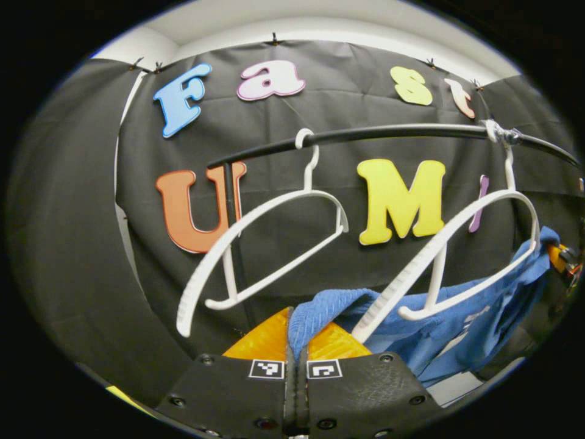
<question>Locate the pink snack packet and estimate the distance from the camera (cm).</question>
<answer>I can't find the pink snack packet in this picture.</answer>
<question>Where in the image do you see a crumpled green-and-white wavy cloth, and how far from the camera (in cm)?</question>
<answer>I can't spot any crumpled green-and-white wavy cloth.</answer>
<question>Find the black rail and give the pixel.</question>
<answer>[397, 132]</answer>
